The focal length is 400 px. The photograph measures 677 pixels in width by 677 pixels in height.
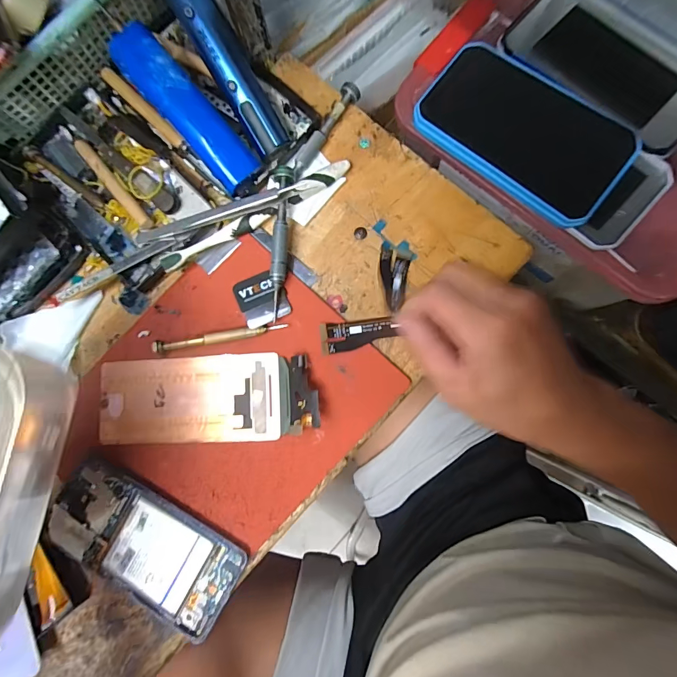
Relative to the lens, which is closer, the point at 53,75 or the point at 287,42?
the point at 53,75

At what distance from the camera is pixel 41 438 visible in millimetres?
211

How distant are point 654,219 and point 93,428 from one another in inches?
20.20

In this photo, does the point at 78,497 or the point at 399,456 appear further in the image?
the point at 399,456

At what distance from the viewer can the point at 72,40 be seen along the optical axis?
0.313 metres

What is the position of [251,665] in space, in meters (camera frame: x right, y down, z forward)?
(-0.094, 0.350, 0.428)

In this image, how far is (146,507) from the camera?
31.5 cm

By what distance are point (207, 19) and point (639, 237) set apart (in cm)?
39.4

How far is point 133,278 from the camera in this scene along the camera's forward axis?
34.5 centimetres

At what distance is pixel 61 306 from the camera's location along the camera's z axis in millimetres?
349

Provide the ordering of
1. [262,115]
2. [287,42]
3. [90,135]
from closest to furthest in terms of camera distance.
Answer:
[262,115]
[90,135]
[287,42]

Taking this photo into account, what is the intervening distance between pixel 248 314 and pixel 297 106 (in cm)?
19.0

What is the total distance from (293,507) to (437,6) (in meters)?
0.546

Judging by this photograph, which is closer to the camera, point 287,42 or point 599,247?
point 599,247

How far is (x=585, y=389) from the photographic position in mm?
247

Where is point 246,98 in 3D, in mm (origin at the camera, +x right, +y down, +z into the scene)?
(-72, -189, 313)

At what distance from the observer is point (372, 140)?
34.6 cm

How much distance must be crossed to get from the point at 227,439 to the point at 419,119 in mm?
320

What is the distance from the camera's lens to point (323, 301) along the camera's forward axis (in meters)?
0.335

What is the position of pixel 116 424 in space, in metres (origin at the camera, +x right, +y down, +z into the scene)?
(-0.186, 0.072, 0.335)

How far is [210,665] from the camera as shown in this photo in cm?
41.3

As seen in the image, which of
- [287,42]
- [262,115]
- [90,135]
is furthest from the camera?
[287,42]

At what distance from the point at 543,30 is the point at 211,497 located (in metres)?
0.504
